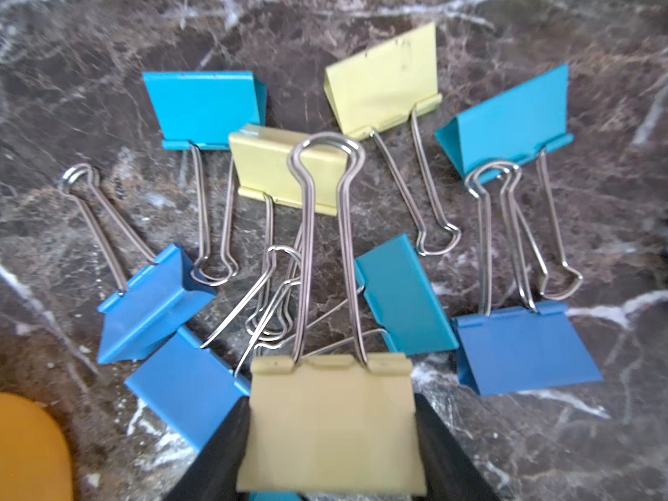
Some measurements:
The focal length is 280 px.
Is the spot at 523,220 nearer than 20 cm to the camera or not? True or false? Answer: True
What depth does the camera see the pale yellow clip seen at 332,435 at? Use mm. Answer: 81 mm
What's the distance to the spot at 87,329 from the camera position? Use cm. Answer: 15 cm
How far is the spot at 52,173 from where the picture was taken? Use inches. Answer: 6 in
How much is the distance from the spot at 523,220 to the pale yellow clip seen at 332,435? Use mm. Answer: 123 mm
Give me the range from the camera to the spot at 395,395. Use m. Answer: 0.08 m
